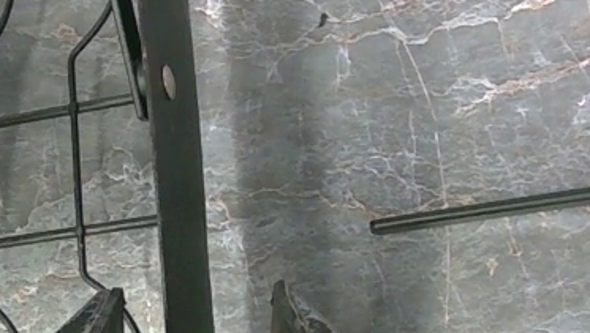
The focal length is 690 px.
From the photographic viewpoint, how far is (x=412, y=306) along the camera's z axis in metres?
0.193

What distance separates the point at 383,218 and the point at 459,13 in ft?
0.215

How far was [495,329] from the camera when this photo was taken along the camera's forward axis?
7.45 inches

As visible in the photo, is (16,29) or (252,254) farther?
(16,29)

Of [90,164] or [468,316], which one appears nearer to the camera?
[468,316]

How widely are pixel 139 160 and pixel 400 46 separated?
8.6 centimetres

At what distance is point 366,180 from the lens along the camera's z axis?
20.3 centimetres

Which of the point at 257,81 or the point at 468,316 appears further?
the point at 257,81

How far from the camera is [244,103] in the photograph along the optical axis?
213 millimetres

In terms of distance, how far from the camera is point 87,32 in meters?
0.225

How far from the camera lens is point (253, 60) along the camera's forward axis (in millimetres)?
216

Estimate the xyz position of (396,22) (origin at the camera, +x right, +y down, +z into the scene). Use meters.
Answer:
(0.029, -0.042, 0.213)

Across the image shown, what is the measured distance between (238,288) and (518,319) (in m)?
0.077

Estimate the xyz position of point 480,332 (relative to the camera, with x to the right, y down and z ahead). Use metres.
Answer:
(0.049, 0.045, 0.190)

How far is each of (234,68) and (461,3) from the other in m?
0.069

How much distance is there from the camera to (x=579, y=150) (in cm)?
19.8

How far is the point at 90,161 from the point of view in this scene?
21.5cm

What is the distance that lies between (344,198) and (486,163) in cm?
4.0

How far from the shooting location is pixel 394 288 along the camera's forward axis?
7.68 inches

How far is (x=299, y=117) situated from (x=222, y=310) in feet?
0.204

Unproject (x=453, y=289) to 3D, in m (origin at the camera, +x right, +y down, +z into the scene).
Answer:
(0.043, 0.034, 0.193)
